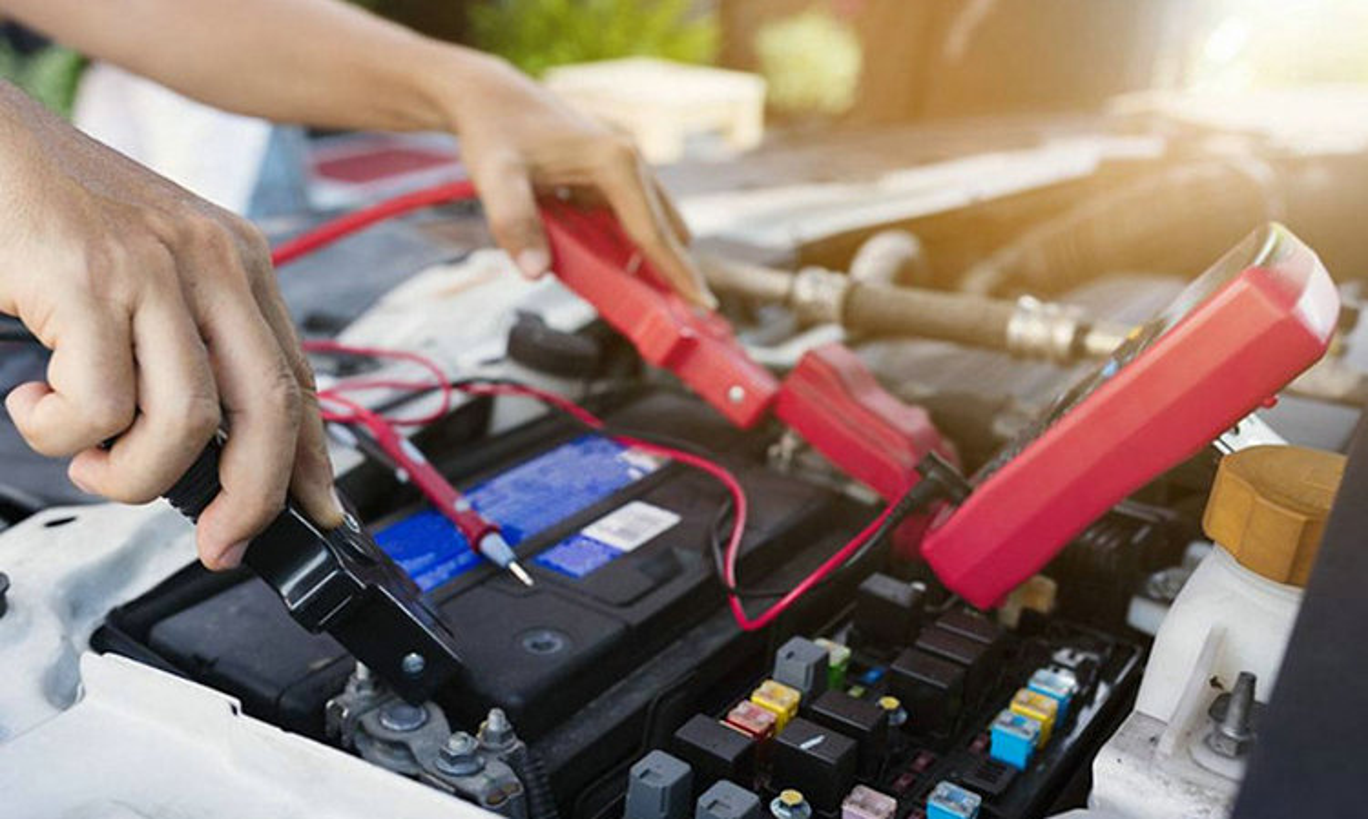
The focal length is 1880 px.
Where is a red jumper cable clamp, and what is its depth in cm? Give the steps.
Position in the image: (726, 365)
Opposite edges: (544, 219), (953, 460)
Size in the image = √((953 − 544)² + (460 − 219)²) = 475 px
Real size ≈ 17.3 cm
Depth = focal length × real size / size in the image = 1880 × 17.3 / 475 = 68.5 cm
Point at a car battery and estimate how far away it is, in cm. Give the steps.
Position in the image: (560, 535)
Opposite edges: (155, 661), (861, 507)
Size in the image = √((861 − 155)² + (661 − 507)²) = 723 px
Real size ≈ 23.1 cm
Depth = focal length × real size / size in the image = 1880 × 23.1 / 723 = 60.1 cm
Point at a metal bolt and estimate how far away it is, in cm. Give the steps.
Position in the image: (1233, 719)
Opposite edges: (1224, 756), (1246, 672)
Size in the image = √((1246 − 1224)² + (756 − 672)²) = 87 px
Real size ≈ 2.2 cm
Depth = focal length × real size / size in the image = 1880 × 2.2 / 87 = 47.5 cm
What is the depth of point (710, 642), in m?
0.59
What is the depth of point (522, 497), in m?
0.66
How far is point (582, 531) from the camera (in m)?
0.63
